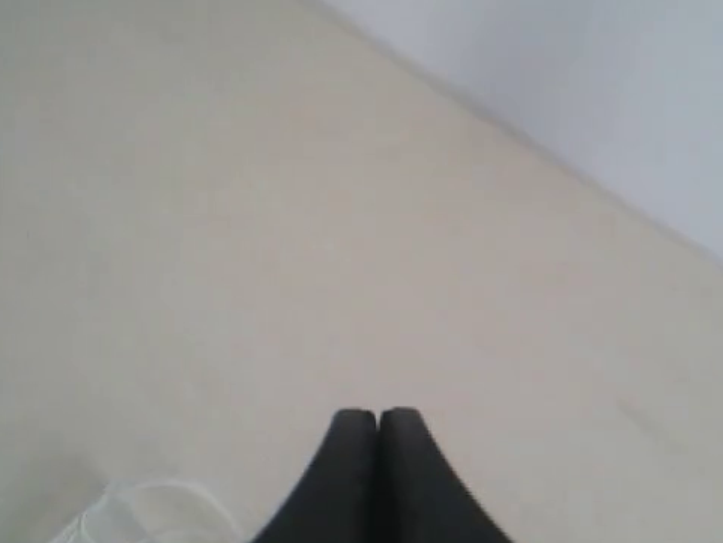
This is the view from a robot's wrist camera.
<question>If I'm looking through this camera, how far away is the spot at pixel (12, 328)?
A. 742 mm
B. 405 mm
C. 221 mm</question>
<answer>B</answer>
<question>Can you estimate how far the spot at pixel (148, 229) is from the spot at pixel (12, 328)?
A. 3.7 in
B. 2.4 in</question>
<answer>A</answer>
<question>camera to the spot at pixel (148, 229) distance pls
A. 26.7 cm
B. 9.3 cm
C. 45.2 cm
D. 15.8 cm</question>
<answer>C</answer>
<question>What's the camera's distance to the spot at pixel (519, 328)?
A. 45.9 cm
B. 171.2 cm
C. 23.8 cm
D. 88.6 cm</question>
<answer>A</answer>
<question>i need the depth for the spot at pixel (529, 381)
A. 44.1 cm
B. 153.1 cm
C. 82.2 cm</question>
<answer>A</answer>
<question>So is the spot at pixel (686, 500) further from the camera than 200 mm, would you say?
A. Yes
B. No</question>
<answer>A</answer>
